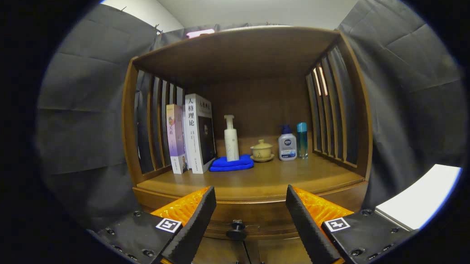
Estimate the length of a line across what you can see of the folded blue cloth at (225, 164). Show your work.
Actual span ≈ 13.0 cm
Opposite edges: (210, 166), (253, 161)
Span in pixels = √((253 − 210)² + (166 − 161)²) = 43 px
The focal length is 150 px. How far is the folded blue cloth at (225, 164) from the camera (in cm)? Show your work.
Distance = focal length × actual span / span in pixels = 150 × 13.0 / 43 = 45.3 cm
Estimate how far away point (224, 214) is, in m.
0.239
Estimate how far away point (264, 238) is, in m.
0.233
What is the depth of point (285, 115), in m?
0.588
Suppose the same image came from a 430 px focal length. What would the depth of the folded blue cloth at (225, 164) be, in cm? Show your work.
Distance = focal length × actual span / span in pixels = 430 × 13.0 / 43 = 130.0 cm
